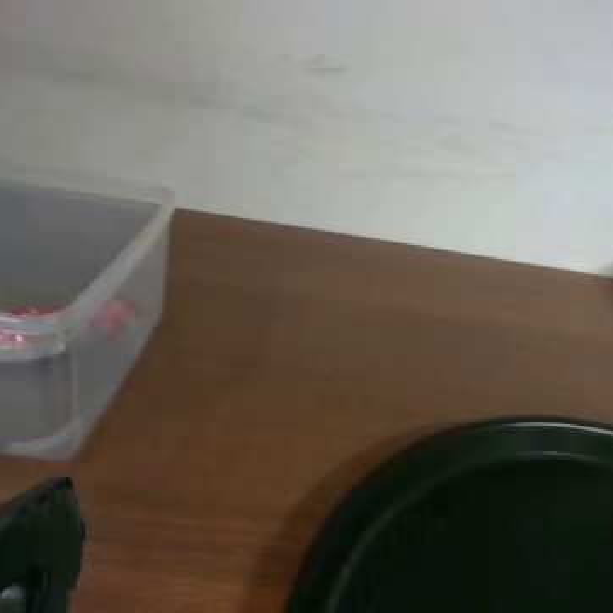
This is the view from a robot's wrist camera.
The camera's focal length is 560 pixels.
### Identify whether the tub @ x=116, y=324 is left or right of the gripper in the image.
left

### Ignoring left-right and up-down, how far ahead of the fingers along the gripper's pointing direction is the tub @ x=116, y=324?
It's 20 centimetres.

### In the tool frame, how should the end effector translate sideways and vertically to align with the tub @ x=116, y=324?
Move the gripper 13 centimetres to the left and 7 centimetres down.

